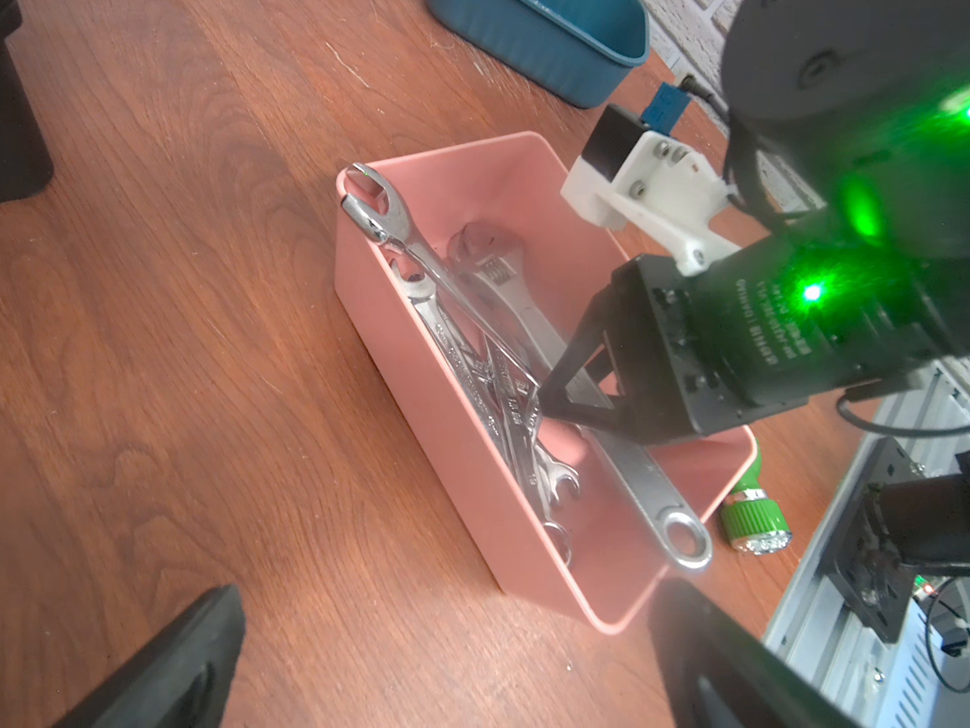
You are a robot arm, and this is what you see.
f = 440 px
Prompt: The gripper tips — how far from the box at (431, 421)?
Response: 13.9 cm

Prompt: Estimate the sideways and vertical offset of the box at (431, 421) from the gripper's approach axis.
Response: 1.2 cm left, then 5.3 cm down

